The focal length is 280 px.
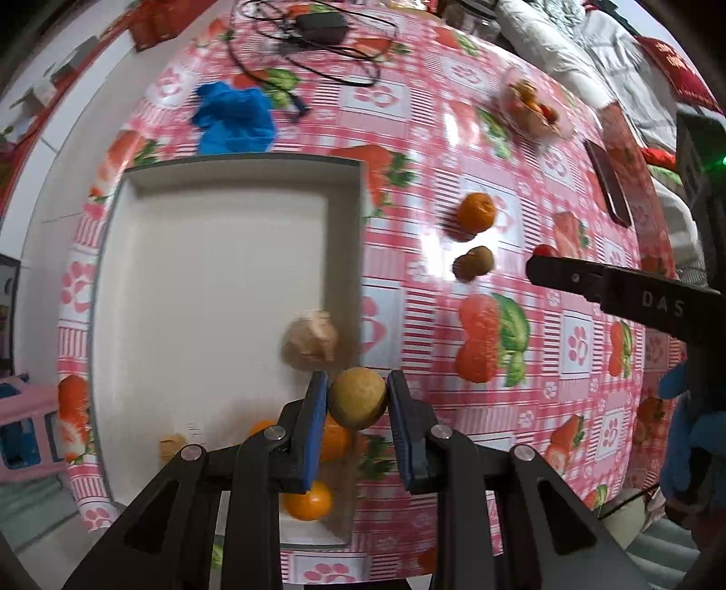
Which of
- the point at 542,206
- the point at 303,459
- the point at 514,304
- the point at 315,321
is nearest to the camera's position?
the point at 303,459

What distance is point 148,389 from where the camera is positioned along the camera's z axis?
169 mm

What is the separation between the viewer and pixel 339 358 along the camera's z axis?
0.630 feet

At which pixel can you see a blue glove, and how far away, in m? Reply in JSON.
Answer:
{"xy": [233, 115], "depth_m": 0.193}

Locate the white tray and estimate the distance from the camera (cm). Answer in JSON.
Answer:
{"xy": [218, 282], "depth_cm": 18.9}

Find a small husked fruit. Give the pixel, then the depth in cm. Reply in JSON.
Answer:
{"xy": [171, 446], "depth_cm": 14.7}

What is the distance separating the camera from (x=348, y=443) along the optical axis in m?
0.164

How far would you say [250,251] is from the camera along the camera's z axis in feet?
0.640

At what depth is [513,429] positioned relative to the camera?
213 millimetres

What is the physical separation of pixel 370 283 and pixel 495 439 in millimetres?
178

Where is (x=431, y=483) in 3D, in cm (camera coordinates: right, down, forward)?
(1.9, 4.5, 6.0)

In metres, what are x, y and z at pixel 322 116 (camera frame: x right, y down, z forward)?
(-0.032, -0.185, 0.220)

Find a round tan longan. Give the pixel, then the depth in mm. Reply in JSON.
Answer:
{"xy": [358, 403], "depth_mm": 99}

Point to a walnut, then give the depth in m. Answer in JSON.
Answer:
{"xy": [310, 341], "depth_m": 0.173}

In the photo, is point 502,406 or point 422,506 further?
point 502,406

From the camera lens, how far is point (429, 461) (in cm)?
6.6

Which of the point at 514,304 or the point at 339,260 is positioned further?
the point at 514,304

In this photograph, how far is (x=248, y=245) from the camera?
196 mm

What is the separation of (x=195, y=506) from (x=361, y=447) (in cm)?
16.5

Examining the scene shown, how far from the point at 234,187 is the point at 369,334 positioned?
16.2 centimetres

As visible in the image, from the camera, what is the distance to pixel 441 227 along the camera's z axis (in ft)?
0.734

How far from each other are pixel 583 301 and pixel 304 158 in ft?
1.063

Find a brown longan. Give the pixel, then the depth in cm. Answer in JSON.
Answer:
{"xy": [473, 263], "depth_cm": 20.7}
